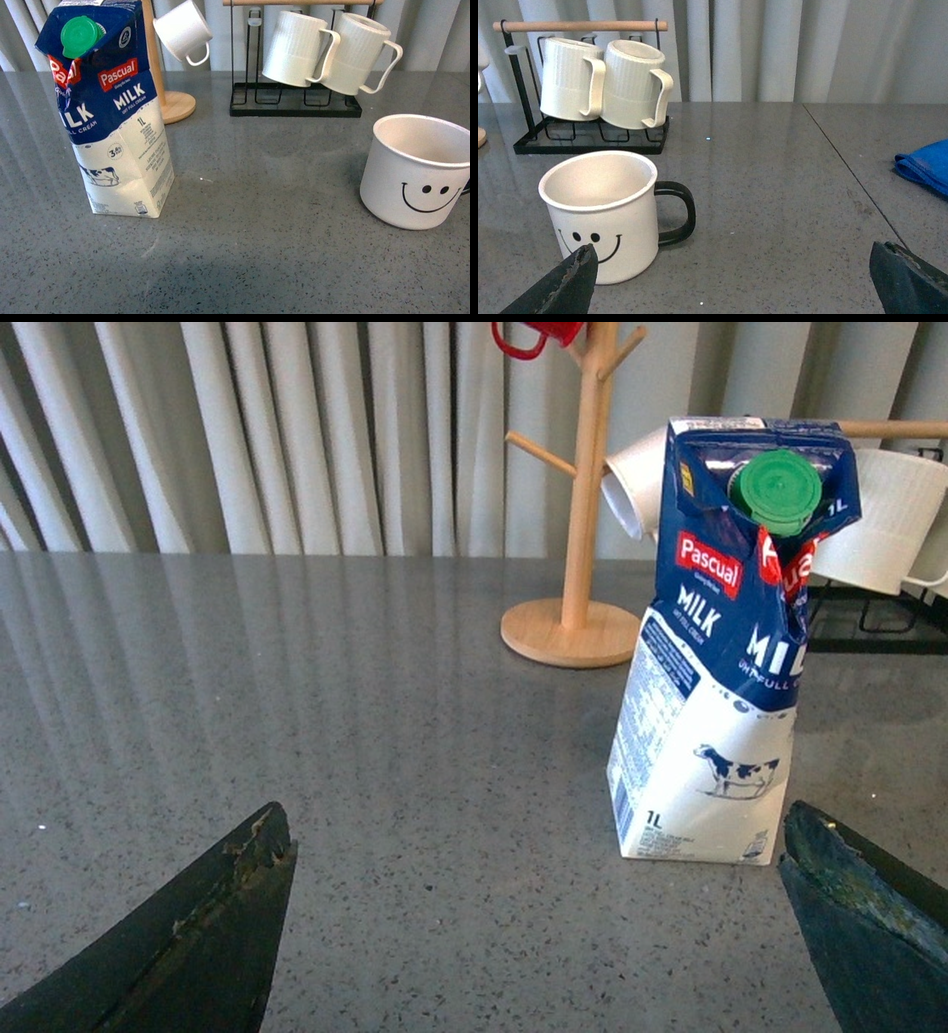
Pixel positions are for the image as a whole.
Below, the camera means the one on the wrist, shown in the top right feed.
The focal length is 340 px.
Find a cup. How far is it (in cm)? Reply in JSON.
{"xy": [604, 214], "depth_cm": 24.8}
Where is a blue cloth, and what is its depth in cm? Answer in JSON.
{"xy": [940, 164], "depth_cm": 42.2}
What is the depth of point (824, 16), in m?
0.645
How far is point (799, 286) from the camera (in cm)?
28.9
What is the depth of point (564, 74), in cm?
43.9
